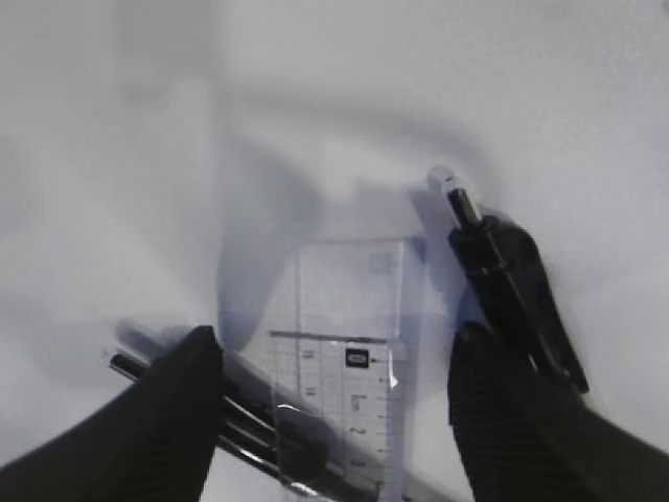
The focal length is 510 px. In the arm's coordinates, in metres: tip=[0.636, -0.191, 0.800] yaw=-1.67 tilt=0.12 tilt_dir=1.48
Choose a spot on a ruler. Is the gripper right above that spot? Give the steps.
Ruler: at (350, 346)
Spot straight below the gripper: (331, 338)
Error right in the image ≈ 0.005 m
Error up in the image ≈ 0.007 m
Image right, in the arm's axes = (cos(yaw), sin(yaw)) = (cos(-1.67), sin(-1.67)) = (-0.099, -0.995)
Image up, in the arm's axes = (-sin(yaw), cos(yaw)) = (0.995, -0.099)
Move = error right × image right + error up × image up = 0.005 × (-0.099, -0.995) + 0.007 × (0.995, -0.099) = (0.006, -0.006) m
Goal = tip + move = (0.636, -0.191) + (0.006, -0.006) = (0.642, -0.197) m
Distance to move = √(0.006² + (-0.006)²) = 0.008 m
Lined up (within 0.02 m)? 0.008 < 0.02, so yes
